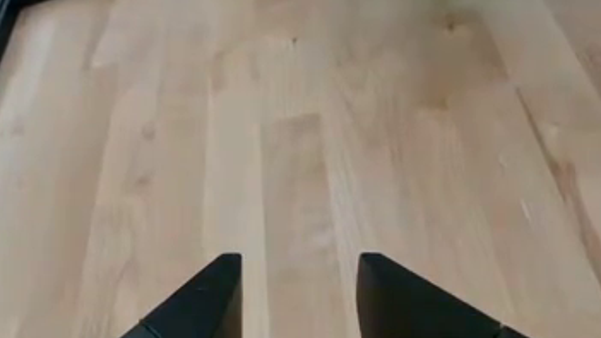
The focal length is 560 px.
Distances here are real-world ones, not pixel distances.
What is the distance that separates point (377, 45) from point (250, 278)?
0.744 ft

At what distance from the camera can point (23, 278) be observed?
40.5cm

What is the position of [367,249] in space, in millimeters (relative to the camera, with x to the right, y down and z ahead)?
(42, 51, 357)

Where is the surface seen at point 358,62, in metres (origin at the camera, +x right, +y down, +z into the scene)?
(0.046, -0.087, 0.465)

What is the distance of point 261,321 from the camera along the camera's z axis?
342 millimetres

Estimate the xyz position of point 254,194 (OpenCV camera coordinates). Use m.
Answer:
(-0.035, 0.019, 0.405)

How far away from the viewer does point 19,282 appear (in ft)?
1.323

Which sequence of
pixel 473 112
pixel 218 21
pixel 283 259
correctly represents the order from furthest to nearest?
pixel 218 21, pixel 473 112, pixel 283 259

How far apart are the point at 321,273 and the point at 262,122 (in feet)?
0.481

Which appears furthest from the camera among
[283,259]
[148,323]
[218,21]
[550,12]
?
[218,21]

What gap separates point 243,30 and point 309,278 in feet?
0.888

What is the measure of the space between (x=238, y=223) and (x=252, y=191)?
2.9 cm

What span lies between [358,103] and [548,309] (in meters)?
0.200

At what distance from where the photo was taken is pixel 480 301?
32.1cm

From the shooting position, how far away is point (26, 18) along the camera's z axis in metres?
0.639

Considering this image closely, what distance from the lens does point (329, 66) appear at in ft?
1.540

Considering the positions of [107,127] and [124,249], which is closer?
[124,249]

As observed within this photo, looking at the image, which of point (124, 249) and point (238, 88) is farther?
point (238, 88)

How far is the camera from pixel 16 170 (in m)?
0.482

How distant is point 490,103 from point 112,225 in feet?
0.962

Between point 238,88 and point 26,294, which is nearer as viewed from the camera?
point 26,294

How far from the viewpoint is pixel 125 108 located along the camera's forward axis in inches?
19.59

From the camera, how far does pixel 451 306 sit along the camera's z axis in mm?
83
